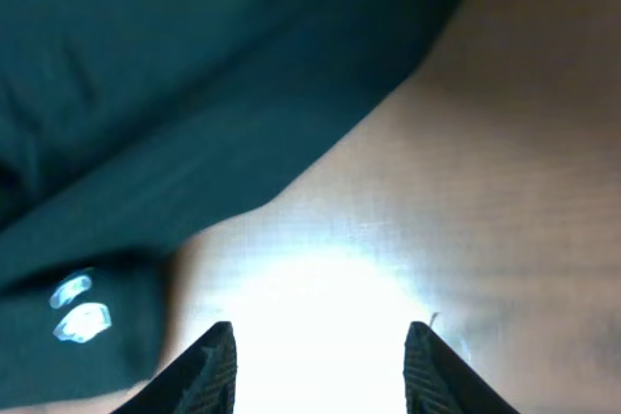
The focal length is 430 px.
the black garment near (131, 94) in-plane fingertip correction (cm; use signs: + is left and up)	10.2, 2.8
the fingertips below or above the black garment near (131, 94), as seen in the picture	below
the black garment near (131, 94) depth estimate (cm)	22.5
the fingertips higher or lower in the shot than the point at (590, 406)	higher
